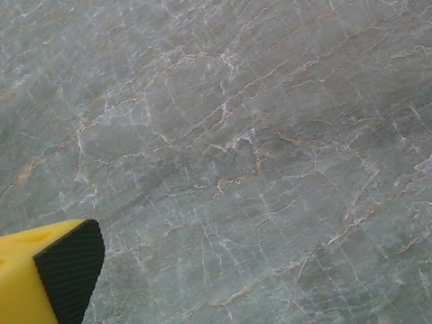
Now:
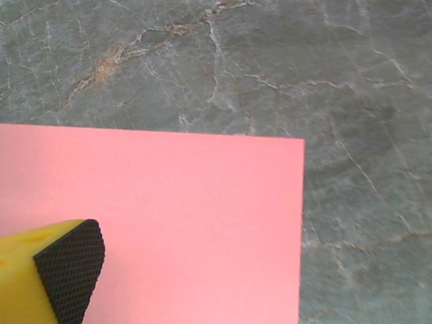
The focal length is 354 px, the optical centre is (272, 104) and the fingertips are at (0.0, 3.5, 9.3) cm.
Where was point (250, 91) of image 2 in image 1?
[95, 169]
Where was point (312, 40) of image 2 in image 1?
[125, 134]
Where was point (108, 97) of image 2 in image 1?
[23, 191]
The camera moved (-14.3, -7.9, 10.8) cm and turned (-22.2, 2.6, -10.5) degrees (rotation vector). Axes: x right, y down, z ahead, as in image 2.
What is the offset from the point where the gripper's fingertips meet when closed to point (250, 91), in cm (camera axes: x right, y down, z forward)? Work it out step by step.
Same point in image 1: (95, 169)
Lens distortion: small
Without the rotation = (95, 169) rotated by (22.2, -2.6, 10.5) degrees = (74, -6)
Parallax in x = 74 - 250 = -176 px
Pixels from centre = 74 - 272 = -198 px
Depth = (focal length * move right - pixels from centre * move ahead) / parallax = (354 * (-14.3) - (-198) * 10.8) / (-176) = (-5062.2 - (-2138.4)) / (-176) = -2923.8 / (-176) = 16.6 cm
Right of the camera = (x - centre x) * depth / focal length = (250 - 272) * 16.6 / 354 = -1.0 cm
Down from the camera = (y - centre y) * depth / focal length = (91 - 104) * 16.6 / 354 = -0.6 cm
From the fingertips = (right, down, depth) - fingertips = (-1.0, -0.6, 16.6) - (0.0, 3.5, 9.3) = (-1.0, -4.1, 7.3) cm
Between the fingers? no
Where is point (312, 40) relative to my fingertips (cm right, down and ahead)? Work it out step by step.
Same point in image 1: (125, 134)
Lens distortion: small
Without the rotation = (125, 134) rotated by (22.2, -2.6, 10.5) degrees = (106, -39)
Parallax in x = 106 - 312 = -206 px
Pixels from centre = 106 - 272 = -166 px
Depth = (focal length * move right - pixels from centre * move ahead) / parallax = (354 * (-14.3) - (-166) * 10.8) / (-206) = (-5062.2 - (-1792.8)) / (-206) = -3269.4 / (-206) = 15.9 cm
Right of the camera = (x - centre x) * depth / focal length = (312 - 272) * 15.9 / 354 = 1.8 cm
Down from the camera = (y - centre y) * depth / focal length = (40 - 104) * 15.9 / 354 = -2.9 cm
From the fingertips = (right, down, depth) - fingertips = (1.8, -2.9, 15.9) - (0.0, 3.5, 9.3) = (1.8, -6.4, 6.6) cm
Between the fingers? no
